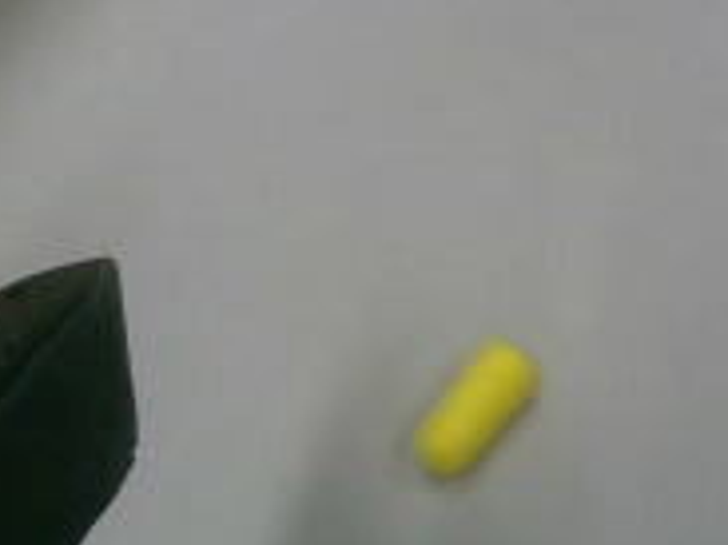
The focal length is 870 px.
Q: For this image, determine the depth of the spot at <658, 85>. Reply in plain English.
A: Roughly 202 mm from the viewpoint.
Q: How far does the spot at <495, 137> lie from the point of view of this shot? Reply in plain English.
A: 195 mm or so.
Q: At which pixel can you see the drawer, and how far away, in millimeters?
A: I don't see the drawer anywhere in the frame.
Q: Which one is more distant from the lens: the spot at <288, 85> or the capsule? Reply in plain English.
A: It would be the spot at <288, 85>.
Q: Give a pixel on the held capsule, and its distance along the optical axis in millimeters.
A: No held capsule in view, so I can't say.
